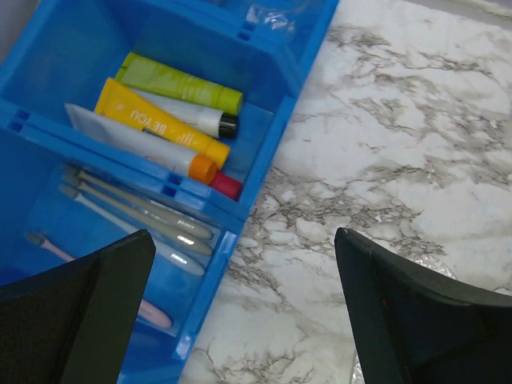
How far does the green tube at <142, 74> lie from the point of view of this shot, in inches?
14.3 in.
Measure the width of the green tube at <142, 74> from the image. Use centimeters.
3.2 cm.
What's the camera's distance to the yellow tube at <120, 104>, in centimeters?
32.8 cm.
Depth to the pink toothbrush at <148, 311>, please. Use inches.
12.9 in.
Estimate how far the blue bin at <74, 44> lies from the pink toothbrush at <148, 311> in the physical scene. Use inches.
10.9 in.
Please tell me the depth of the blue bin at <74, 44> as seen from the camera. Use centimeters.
29.9 cm.
